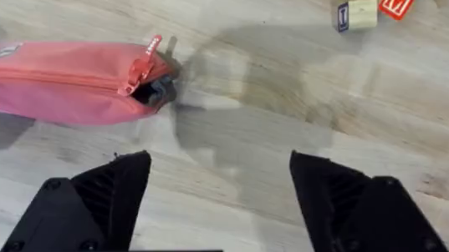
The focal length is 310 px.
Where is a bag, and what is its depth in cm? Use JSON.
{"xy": [91, 83], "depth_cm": 28.8}
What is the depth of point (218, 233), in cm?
41.4
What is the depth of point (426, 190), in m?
0.396
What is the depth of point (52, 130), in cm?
38.4
